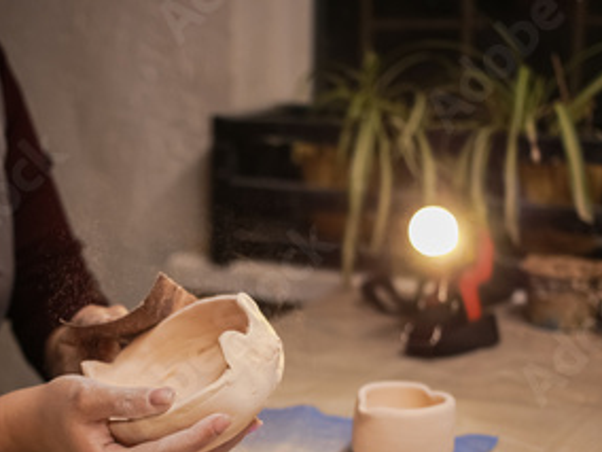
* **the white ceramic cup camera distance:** 1.12 m
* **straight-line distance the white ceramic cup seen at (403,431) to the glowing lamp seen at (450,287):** 0.38 m
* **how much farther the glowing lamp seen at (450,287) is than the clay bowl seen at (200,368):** 0.36 m
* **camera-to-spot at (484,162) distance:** 1.65 m
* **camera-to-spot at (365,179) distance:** 1.71 m
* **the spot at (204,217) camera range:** 1.87 m
